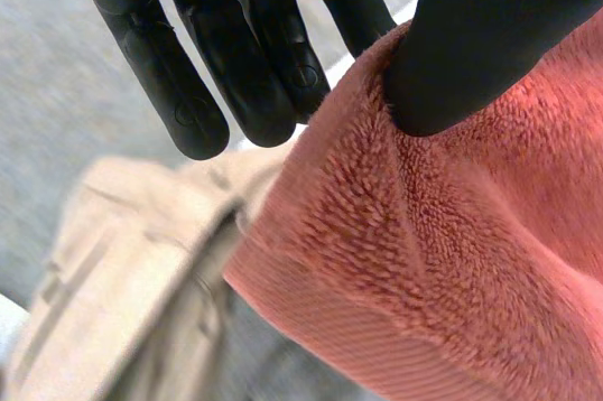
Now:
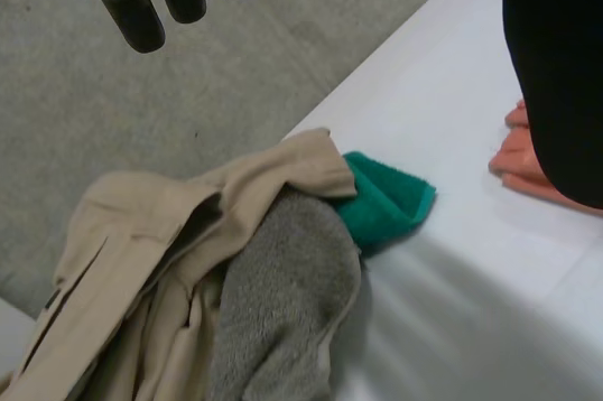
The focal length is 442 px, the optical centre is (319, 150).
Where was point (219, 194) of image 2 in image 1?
[239, 199]
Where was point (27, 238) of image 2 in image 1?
out of view
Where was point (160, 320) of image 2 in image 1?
[176, 323]
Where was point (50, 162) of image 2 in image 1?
[23, 130]
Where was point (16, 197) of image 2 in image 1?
out of view
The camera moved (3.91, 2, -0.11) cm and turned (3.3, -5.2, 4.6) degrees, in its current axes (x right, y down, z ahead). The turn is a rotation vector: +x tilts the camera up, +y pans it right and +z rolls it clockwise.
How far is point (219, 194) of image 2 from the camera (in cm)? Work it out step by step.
Match in image 1: (239, 199)
Lens distortion: small
Without the rotation = (239, 199) rotated by (-3.3, 5.2, -4.6) degrees = (285, 229)
Shift in x = 285 - 219 = 66 px
Pixels from centre = 285 - 319 = -34 px
Depth = (focal length * move right - pixels from centre * move ahead) / shift = (442 * 3.91 - (-34) * (-0.11)) / 66 = (1728.22 - 3.74) / 66 = 1724.48 / 66 = 26.1 cm
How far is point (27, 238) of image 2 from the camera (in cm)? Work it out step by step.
Match in image 1: out of view, so can't triangulate
Estimated depth ~ 63.1 cm
